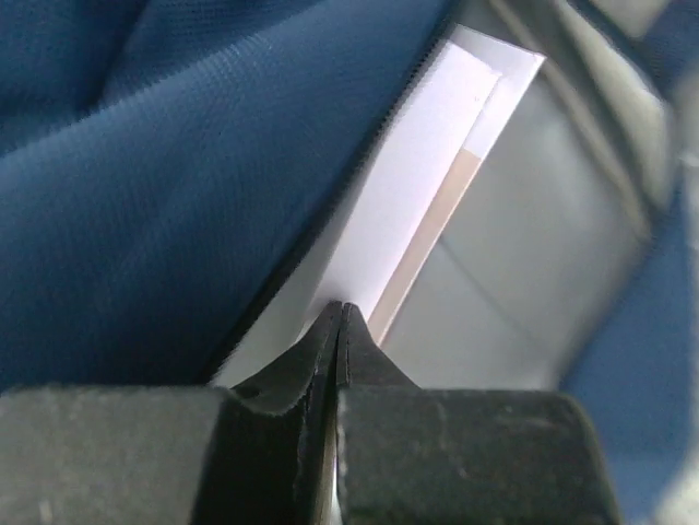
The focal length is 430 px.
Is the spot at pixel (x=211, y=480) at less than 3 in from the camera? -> yes
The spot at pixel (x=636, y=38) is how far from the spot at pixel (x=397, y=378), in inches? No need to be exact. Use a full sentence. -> The 3D distance between the spot at pixel (x=397, y=378) and the spot at pixel (x=636, y=38) comes to 7 in.
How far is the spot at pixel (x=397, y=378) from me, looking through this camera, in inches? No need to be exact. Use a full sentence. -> The spot at pixel (x=397, y=378) appears at a camera distance of 3 in.
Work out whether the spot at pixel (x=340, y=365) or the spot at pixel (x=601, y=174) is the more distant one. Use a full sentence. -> Of the spot at pixel (x=340, y=365) and the spot at pixel (x=601, y=174), the one sitting further away is the spot at pixel (x=601, y=174).
